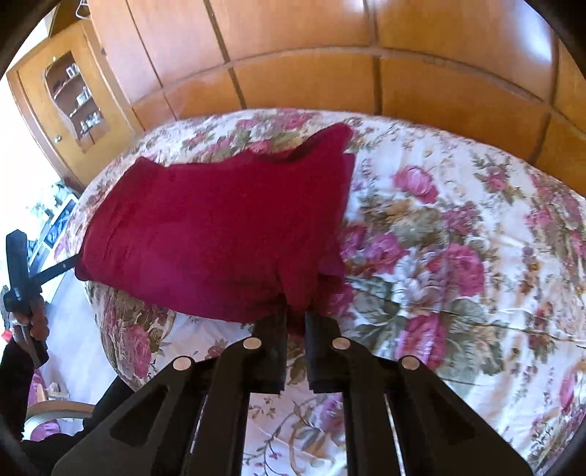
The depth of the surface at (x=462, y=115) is 298mm.
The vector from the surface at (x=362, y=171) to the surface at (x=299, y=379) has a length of 249mm.
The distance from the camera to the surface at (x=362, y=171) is 273mm.
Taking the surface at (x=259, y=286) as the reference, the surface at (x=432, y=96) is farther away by 130mm.
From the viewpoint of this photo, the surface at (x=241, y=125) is 432mm away.
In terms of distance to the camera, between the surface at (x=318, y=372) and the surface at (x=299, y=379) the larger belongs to the surface at (x=299, y=379).
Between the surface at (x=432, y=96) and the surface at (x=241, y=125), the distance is 409mm.
